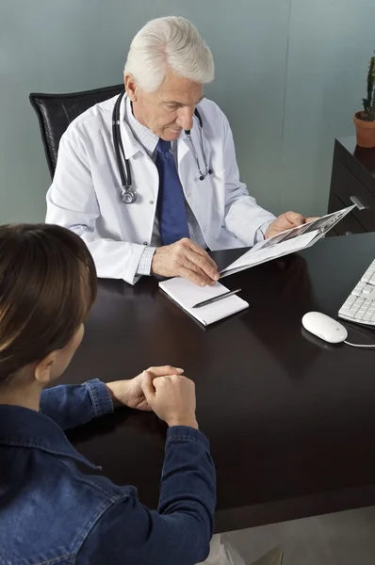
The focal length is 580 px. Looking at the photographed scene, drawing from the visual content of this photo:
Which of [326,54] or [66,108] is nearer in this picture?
[66,108]

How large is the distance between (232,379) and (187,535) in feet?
1.16

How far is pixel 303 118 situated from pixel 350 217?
0.60 metres

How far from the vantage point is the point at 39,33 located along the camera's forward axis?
229 centimetres

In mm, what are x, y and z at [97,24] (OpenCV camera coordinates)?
(-357, -1027, 2320)

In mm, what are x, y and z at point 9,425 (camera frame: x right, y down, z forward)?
(-205, 165, 676)

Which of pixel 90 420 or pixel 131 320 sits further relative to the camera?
pixel 131 320

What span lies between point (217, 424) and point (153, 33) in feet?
3.18

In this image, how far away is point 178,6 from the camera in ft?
7.72

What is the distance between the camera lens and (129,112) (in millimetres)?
1620

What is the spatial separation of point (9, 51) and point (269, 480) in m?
2.04

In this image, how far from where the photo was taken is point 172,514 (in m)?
0.79

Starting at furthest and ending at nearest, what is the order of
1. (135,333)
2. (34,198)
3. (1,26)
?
(34,198), (1,26), (135,333)

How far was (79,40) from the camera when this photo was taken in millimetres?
2340

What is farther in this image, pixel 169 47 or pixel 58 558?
pixel 169 47

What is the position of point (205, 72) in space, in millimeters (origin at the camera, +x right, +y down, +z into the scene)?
(46, -525, 1457)

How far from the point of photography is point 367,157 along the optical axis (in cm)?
241

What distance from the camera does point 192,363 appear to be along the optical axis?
1113mm

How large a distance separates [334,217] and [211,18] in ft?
4.61

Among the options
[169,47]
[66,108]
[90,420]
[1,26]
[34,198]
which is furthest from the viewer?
[34,198]

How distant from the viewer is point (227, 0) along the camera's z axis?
239 cm

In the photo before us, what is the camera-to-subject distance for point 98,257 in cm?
144

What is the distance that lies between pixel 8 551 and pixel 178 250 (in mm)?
830
